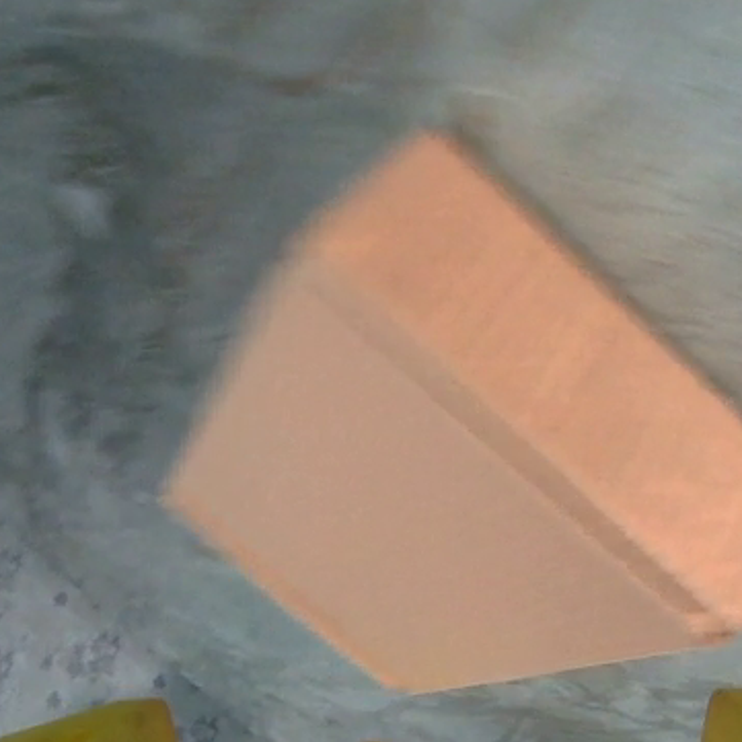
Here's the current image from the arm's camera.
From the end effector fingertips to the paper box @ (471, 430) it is 5.6 centimetres.
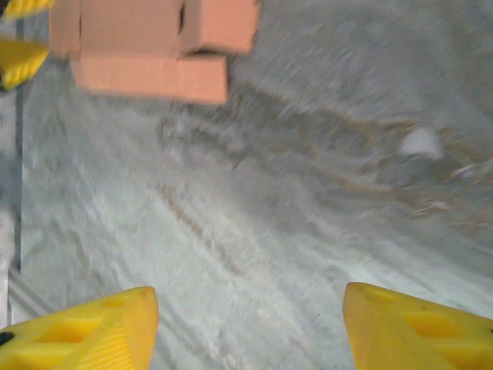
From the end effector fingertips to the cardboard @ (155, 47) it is 24.4 centimetres.
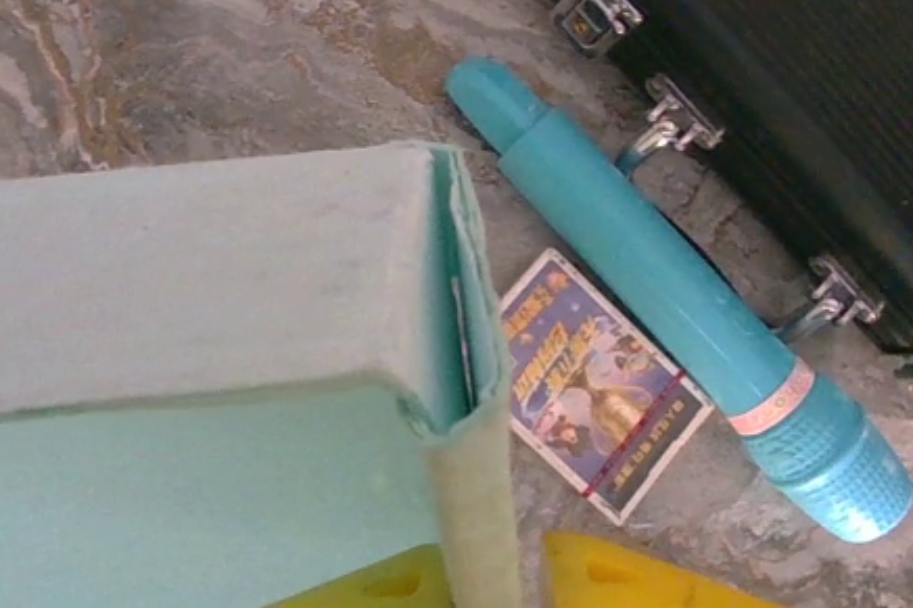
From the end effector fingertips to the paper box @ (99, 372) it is 5.4 centimetres.
